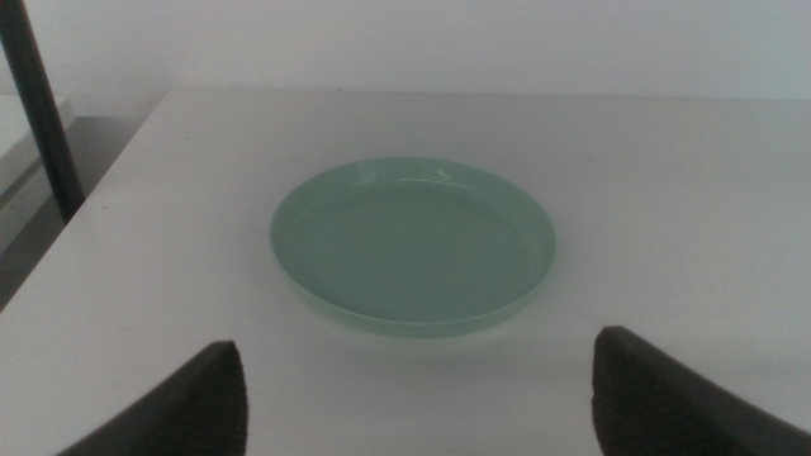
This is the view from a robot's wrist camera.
Operator: how to center the jaws on the dark upright pole? left or right, up or down, how much
[inches] Return JSON. Count right and down as positive.
Robot: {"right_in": -9.3, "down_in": -0.3}
Operator: How far in the gripper's pointing direction does the dark upright pole lie beyond the fingertips? [inches] Return JSON.
Robot: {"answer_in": 10.6}
